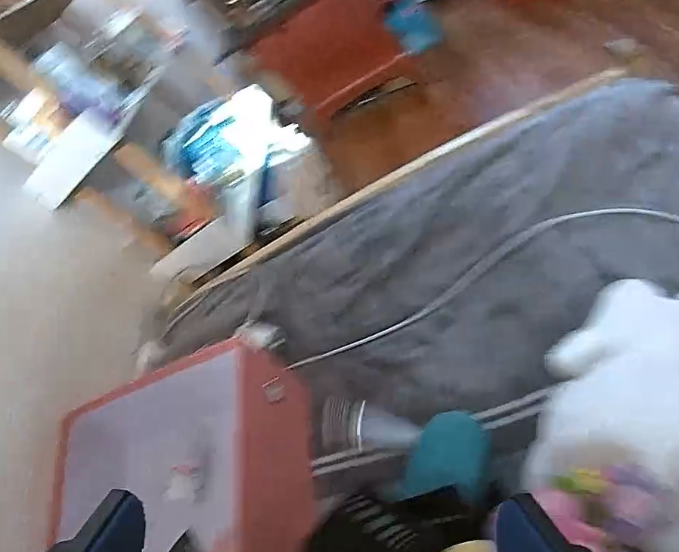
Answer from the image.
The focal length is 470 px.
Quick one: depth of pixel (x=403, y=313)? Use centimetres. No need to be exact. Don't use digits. Fifty-four centimetres
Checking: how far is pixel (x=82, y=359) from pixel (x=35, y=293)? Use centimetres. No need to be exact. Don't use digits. Fourteen centimetres
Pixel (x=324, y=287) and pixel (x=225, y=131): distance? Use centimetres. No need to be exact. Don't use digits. Seventy-seven centimetres
